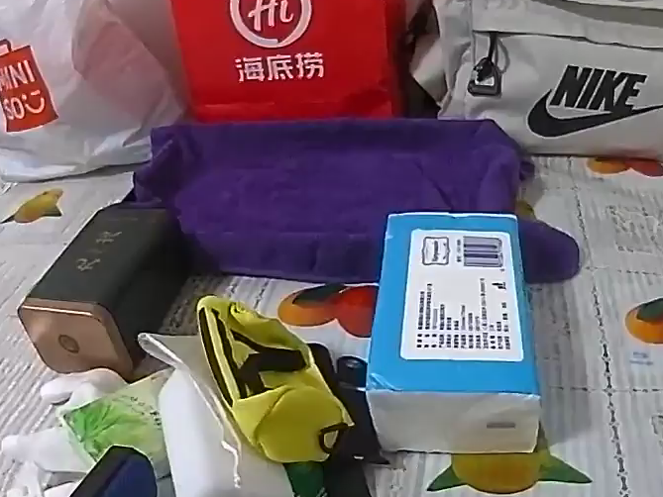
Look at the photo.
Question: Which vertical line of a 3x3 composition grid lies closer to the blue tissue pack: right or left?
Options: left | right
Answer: right

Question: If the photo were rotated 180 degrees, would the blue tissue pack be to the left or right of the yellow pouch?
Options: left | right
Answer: left

